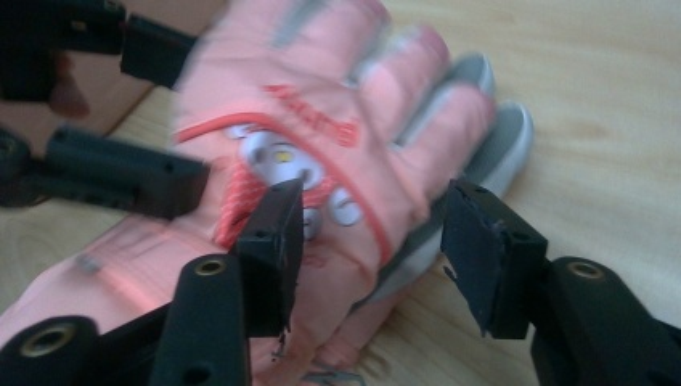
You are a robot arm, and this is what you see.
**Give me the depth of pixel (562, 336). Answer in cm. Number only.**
6.0

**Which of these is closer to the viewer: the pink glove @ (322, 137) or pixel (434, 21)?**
pink glove @ (322, 137)

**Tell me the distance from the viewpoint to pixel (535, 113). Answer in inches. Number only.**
6.8

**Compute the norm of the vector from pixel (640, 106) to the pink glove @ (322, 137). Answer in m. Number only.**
0.155

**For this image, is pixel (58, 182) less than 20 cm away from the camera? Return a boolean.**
true

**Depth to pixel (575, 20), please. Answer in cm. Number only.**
19.2

